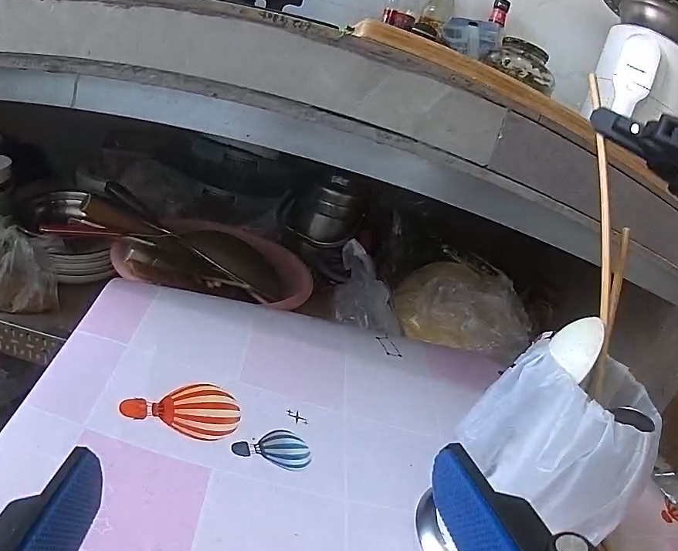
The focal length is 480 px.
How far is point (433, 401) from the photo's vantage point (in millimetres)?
473

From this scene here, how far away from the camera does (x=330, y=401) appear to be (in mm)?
418

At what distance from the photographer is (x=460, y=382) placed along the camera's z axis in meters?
0.527

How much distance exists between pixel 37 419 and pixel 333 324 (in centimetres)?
33.2

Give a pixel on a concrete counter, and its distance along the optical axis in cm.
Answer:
(112, 61), 32.6 cm

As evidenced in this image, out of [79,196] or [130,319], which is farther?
[79,196]

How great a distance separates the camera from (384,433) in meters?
0.404

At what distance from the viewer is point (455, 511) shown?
0.101 metres

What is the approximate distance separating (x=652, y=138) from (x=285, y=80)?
0.267 metres

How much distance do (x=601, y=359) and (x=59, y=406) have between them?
0.369 metres

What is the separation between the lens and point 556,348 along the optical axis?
10.42 inches

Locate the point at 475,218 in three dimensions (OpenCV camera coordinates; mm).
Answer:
(280, -120, 943)

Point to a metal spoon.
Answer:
(440, 544)

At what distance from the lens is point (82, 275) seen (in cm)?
60.7

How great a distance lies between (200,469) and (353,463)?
0.409ft

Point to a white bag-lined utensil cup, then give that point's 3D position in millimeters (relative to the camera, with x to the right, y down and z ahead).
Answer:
(564,455), at (123, 91, 220)

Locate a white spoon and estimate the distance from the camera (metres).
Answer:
(579, 351), 0.250 metres

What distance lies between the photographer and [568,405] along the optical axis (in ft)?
0.757

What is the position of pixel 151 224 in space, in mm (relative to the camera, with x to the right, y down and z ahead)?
(-271, -79, 654)

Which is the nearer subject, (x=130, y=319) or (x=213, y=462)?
(x=213, y=462)

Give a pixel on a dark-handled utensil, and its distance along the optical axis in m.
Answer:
(635, 418), 0.241 m

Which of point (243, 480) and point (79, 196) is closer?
point (243, 480)
